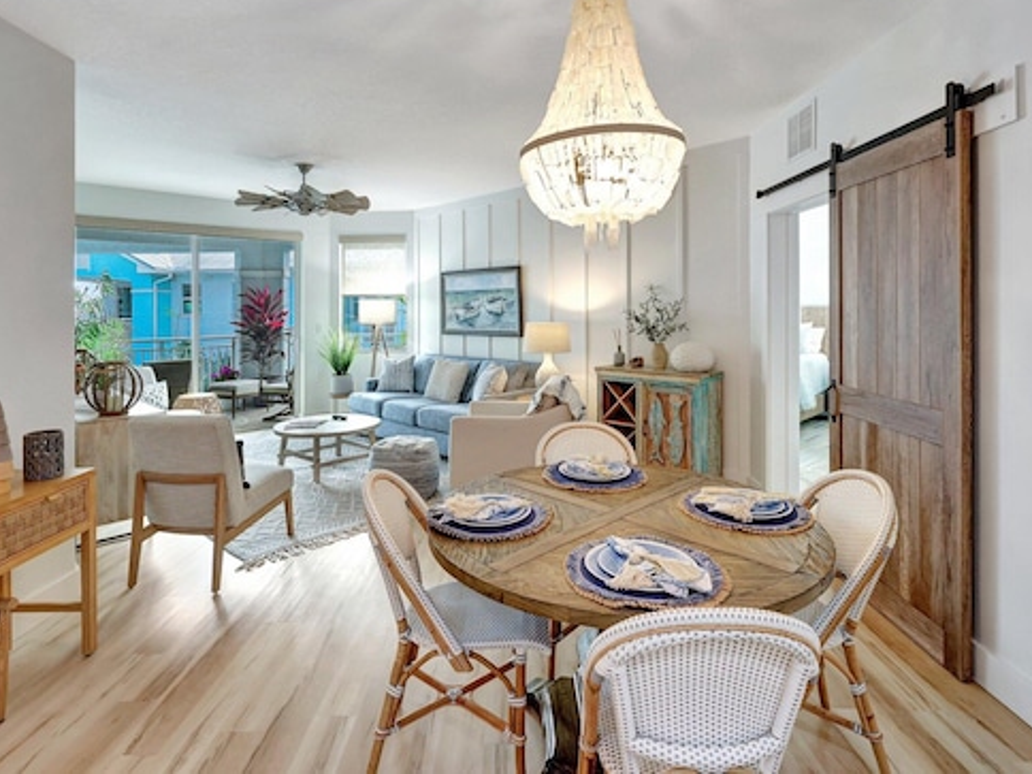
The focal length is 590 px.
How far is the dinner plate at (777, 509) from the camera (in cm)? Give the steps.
Edges: (750, 511), (797, 511)
Real span: about 13.9 cm
Apparent span = 797 - 750 = 47 px
Depth = focal length * real span / apparent span = 590 * 13.9 / 47 = 174.5 cm
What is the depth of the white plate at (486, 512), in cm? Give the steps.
Edges: (440, 509), (534, 510)
Real span: about 27.4 cm
Apparent span = sqrt((534 - 440)^2 + (510 - 509)^2) = 94 px
Depth = focal length * real span / apparent span = 590 * 27.4 / 94 = 172.0 cm
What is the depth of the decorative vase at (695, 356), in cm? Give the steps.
Edges: (669, 356), (715, 356)
Real span: about 34.2 cm
Apparent span = 715 - 669 = 46 px
Depth = focal length * real span / apparent span = 590 * 34.2 / 46 = 438.7 cm
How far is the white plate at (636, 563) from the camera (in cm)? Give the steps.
Edges: (584, 556), (702, 575)
Real span: about 29.1 cm
Apparent span = sqrt((702 - 584)^2 + (575 - 556)^2) = 120 px
Depth = focal length * real span / apparent span = 590 * 29.1 / 120 = 143.1 cm
